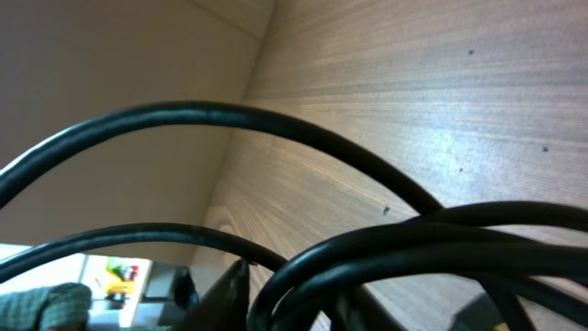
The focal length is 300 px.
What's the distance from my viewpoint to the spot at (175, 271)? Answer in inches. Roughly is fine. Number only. 91
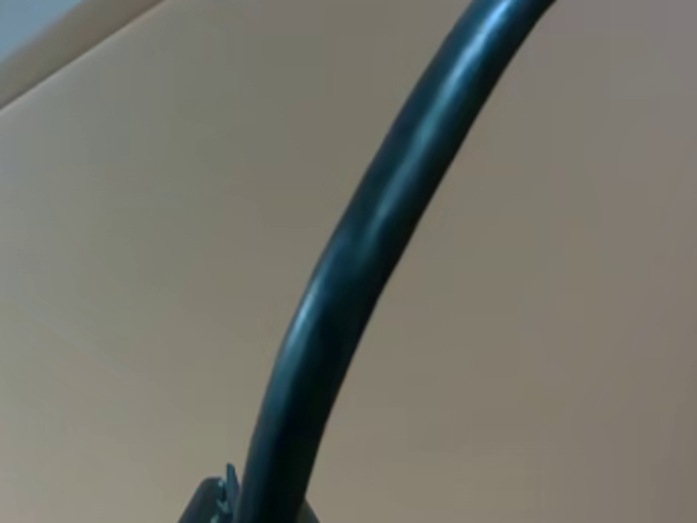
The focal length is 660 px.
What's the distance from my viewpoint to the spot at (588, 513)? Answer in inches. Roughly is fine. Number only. 21
